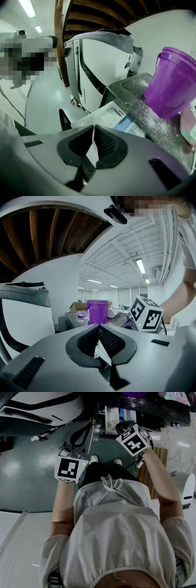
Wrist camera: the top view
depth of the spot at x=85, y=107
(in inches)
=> About 29.0 in
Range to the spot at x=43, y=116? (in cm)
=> About 80.8 cm
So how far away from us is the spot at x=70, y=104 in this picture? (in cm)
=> About 103.9 cm
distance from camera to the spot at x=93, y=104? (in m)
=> About 0.635 m
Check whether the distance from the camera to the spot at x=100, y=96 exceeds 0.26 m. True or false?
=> True
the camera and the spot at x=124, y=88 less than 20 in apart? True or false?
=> True
